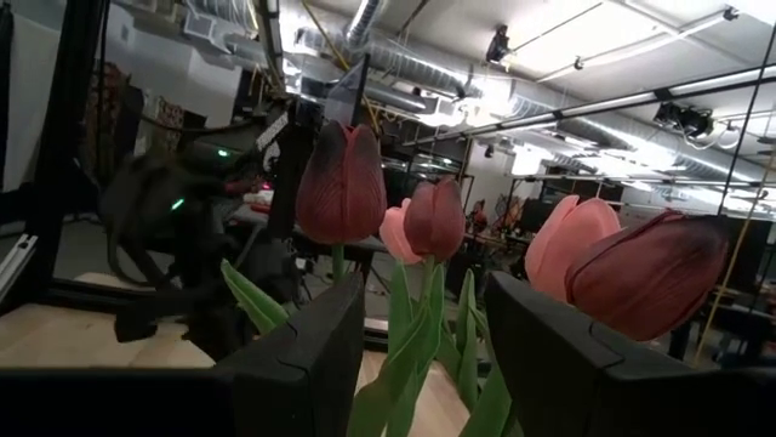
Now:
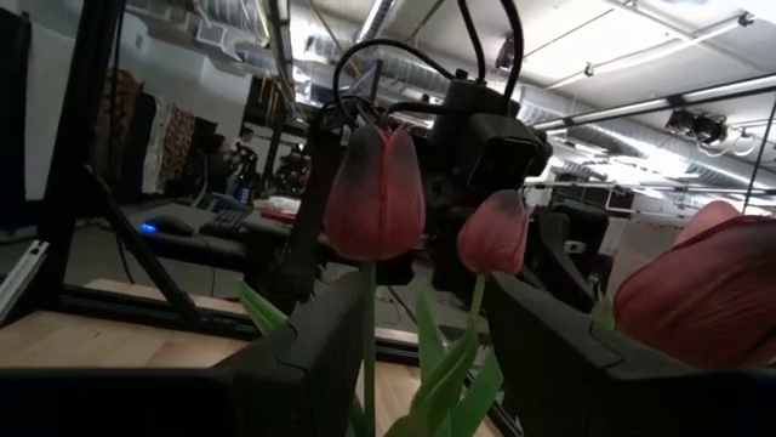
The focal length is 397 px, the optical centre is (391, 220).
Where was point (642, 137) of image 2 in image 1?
[630, 130]
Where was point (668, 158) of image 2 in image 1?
[656, 151]
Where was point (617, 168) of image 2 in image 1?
[607, 161]
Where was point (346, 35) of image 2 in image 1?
[335, 28]
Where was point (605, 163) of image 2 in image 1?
[595, 156]
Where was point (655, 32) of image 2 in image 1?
[643, 25]
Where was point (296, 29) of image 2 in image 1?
[285, 22]
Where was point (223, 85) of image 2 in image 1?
[212, 78]
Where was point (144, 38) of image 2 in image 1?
[130, 29]
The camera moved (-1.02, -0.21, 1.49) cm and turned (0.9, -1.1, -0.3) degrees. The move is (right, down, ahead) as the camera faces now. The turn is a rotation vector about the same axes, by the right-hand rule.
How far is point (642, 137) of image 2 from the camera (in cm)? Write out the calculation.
Same point in image 1: (630, 130)
Lens distortion: small
With the camera's turn undone = (630, 130) rotated by (-0.9, 1.1, 0.3) degrees = (640, 137)
Disparity in x = 640 − 642 = -2 px, too small to triangulate
Depth by eye ≈ 492.8 cm
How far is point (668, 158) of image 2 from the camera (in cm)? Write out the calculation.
Same point in image 1: (656, 151)
Lens distortion: small
With the camera's turn undone = (656, 151) rotated by (-0.9, 1.1, 0.3) degrees = (667, 158)
Disparity in x = 667 − 668 = -1 px, too small to triangulate
Depth by eye ≈ 507.5 cm
